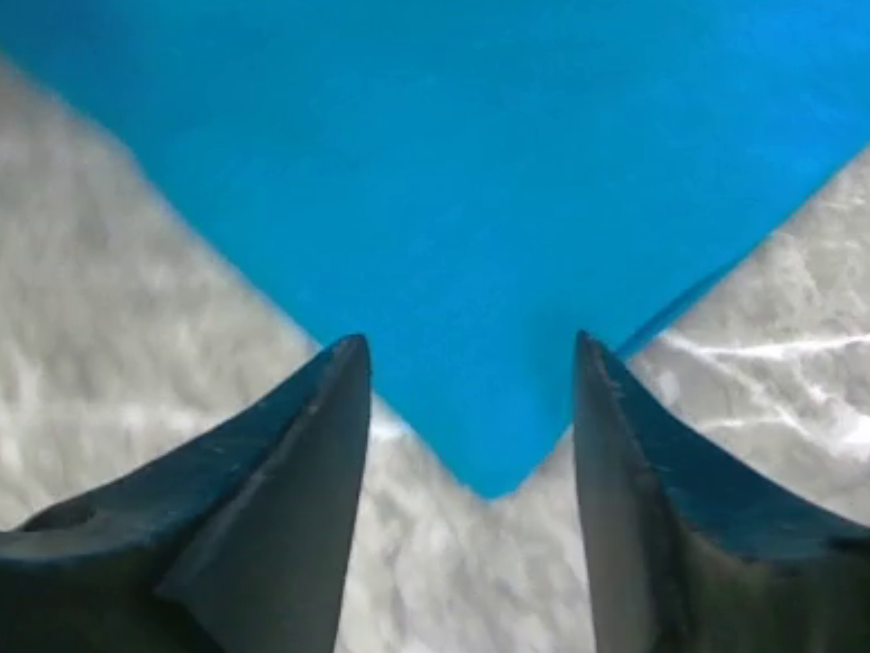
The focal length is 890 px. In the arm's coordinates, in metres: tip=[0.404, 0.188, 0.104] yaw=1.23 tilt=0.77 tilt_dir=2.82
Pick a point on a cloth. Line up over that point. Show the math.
Cloth: at (485, 19)
Going straight down, the gripper lands at: (486, 287)
Error right in the image ≈ -0.001 m
Error up in the image ≈ 0.068 m
Image right, in the arm's axes = (cos(yaw), sin(yaw)) = (cos(1.23), sin(1.23)) = (0.334, 0.942)
Image up, in the arm's axes = (-sin(yaw), cos(yaw)) = (-0.942, 0.334)
Move = error right × image right + error up × image up = -0.001 × (0.334, 0.942) + 0.068 × (-0.942, 0.334) = (-0.064, 0.022) m
Goal = tip + move = (0.404, 0.188) + (-0.064, 0.022) = (0.340, 0.210) m
Length of the move = √((-0.064)² + 0.022²) = 0.068 m
Lined up before the move (within 0.02 m)? 0.068 ≥ 0.02, so no
